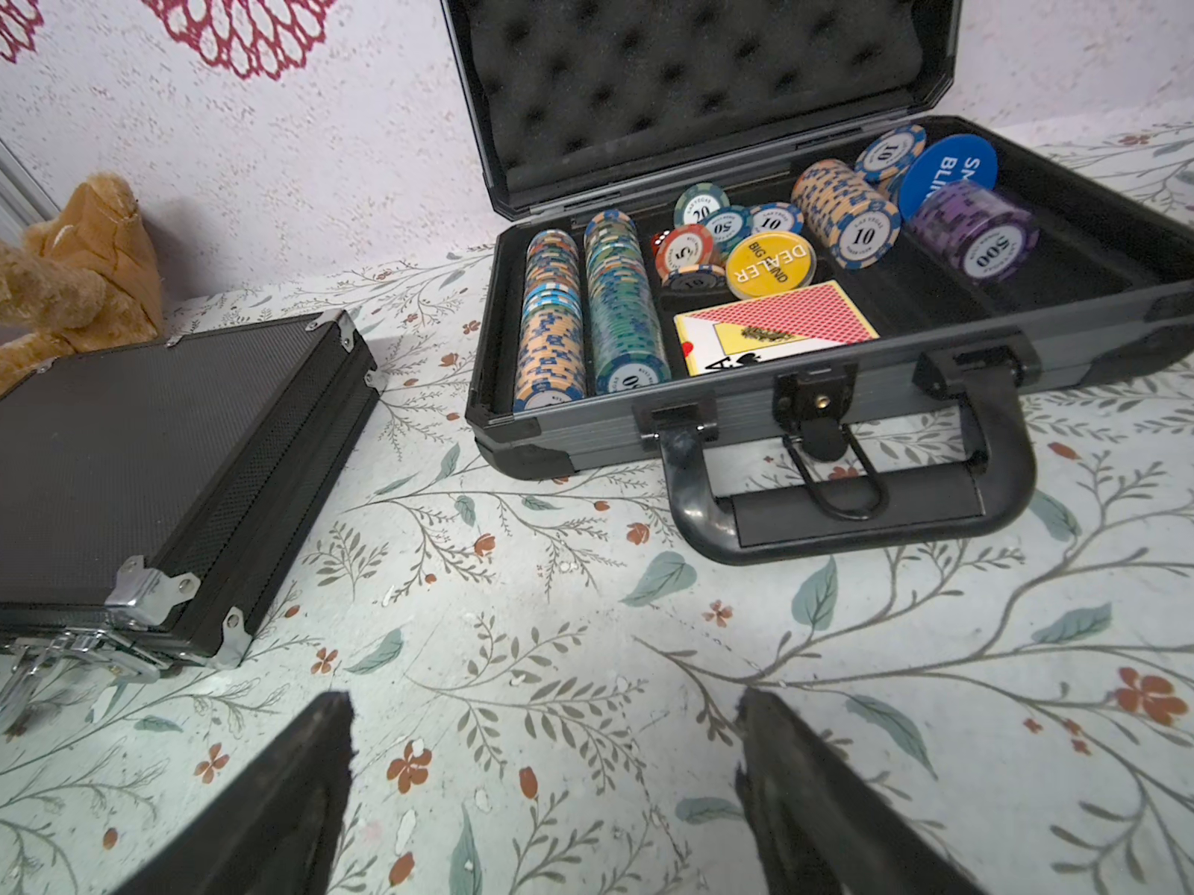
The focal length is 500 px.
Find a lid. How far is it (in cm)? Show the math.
Pixel: (610, 95)
Edge pixels: (469, 109), (926, 109)
Span in the image = 926 - 469 = 457 px
Physical span ~ 31.6 cm
Distance from the camera = focal length * physical span / span in the image = 500 * 31.6 / 457 = 34.6 cm
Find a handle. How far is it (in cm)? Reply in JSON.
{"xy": [963, 498], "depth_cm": 19.0}
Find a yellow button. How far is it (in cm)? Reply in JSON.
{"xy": [774, 259], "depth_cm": 30.6}
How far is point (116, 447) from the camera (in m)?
0.29
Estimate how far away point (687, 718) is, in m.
0.18
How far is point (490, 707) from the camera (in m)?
0.20
